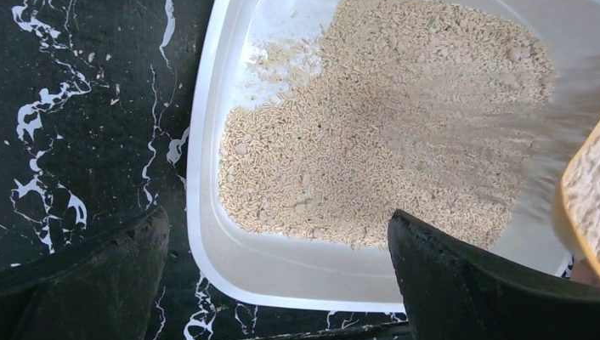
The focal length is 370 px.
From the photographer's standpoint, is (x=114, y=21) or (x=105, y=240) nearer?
(x=105, y=240)

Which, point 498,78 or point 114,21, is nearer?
point 114,21

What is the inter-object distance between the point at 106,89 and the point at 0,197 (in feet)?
0.373

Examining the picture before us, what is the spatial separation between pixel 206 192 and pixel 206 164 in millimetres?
24

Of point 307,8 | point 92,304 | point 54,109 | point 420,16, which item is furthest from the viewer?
point 420,16

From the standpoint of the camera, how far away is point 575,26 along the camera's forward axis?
329 mm

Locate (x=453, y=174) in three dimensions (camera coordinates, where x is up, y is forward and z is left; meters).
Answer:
(-0.005, 0.368, -0.151)

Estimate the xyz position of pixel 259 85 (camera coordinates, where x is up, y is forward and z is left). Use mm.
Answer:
(69, 301, 33)

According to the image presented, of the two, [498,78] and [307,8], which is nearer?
[307,8]

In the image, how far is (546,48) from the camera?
1.186ft

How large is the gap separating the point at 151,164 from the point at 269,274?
130 millimetres

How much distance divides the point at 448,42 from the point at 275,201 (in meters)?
0.211

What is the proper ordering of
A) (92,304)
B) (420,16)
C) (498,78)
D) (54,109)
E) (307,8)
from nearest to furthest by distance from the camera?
(92,304), (54,109), (307,8), (420,16), (498,78)

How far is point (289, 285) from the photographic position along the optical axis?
284 mm

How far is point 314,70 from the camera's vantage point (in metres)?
0.313

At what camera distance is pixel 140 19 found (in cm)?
26.9

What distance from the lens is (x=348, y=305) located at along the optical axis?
0.282 m

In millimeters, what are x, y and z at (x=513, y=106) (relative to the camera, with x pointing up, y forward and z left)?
(62, 366, -208)

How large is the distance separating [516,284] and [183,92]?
26.8 centimetres

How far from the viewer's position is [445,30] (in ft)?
1.094

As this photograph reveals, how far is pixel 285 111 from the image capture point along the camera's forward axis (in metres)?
0.311

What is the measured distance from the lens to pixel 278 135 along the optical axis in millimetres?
312

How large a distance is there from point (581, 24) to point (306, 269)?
1.041ft
